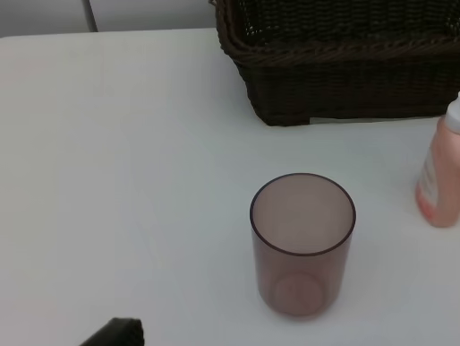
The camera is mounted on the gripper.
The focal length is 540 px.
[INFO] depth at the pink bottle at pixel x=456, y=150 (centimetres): 41
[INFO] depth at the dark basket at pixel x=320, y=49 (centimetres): 47
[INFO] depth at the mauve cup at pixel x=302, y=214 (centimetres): 40
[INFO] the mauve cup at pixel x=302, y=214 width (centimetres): 6
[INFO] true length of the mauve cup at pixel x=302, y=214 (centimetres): 11
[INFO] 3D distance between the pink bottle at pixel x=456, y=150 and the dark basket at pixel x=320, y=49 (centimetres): 15
